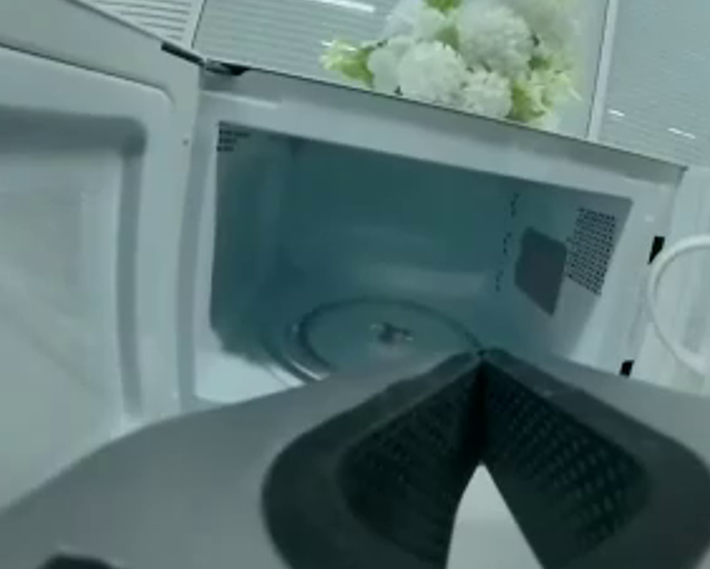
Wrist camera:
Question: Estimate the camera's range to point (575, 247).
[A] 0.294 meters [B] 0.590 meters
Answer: A

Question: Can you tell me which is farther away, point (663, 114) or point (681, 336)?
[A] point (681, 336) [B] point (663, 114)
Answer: B

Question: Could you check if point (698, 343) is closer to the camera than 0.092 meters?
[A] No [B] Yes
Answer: A

